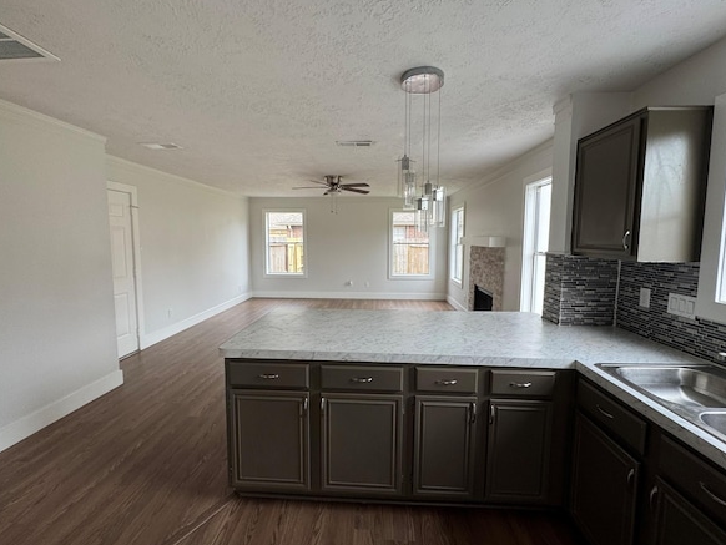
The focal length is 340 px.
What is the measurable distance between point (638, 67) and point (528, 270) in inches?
85.6

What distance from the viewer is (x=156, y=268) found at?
15.7ft

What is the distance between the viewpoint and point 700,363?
1.68m

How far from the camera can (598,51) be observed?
1.71 meters

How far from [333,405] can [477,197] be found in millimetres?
4700

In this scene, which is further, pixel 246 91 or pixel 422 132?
pixel 422 132

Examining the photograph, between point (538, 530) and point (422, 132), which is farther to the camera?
point (422, 132)

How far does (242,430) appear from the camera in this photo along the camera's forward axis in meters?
1.92

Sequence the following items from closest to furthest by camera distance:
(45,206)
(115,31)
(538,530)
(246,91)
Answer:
(115,31), (538,530), (246,91), (45,206)

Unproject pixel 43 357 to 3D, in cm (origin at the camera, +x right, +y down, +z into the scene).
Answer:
(-250, 66, 266)

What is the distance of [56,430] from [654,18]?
4.50m

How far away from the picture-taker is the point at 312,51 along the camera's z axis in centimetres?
171

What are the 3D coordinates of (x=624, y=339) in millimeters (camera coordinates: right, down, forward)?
(1582, 405, 2062)

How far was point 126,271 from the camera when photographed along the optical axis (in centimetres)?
421

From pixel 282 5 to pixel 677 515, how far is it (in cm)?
240

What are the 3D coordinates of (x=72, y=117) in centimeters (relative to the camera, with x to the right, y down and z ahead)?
(-227, -122, 262)

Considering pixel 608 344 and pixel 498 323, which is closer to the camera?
pixel 608 344

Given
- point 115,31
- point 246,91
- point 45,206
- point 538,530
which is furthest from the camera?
point 45,206

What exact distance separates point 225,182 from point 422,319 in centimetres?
470

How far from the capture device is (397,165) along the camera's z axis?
175 inches

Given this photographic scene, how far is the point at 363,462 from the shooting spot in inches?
74.6

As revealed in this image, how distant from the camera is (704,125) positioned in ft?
5.26

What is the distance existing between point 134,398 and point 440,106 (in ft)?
12.1
